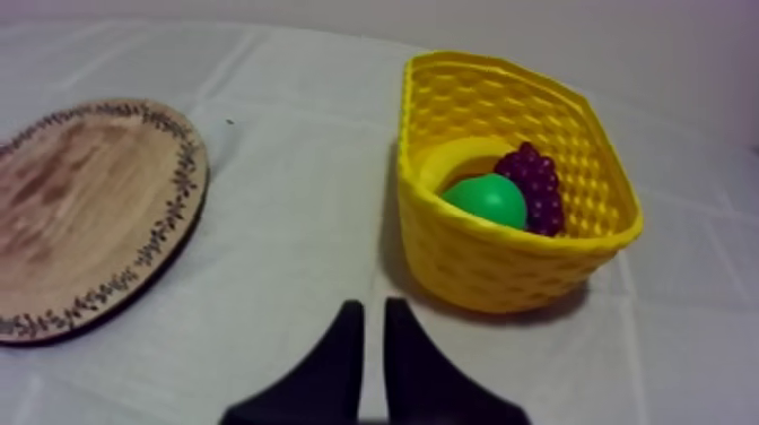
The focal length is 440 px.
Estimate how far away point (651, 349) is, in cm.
30.9
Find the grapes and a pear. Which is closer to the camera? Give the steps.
Grapes: at (538, 181), depth ≈ 36.0 cm
Pear: at (486, 199), depth ≈ 32.3 cm
Compare the depths: 32.3 < 36.0
Closer: pear
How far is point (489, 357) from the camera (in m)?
0.293
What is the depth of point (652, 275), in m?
0.367
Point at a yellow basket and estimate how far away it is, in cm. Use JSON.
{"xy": [498, 269], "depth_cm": 25.8}
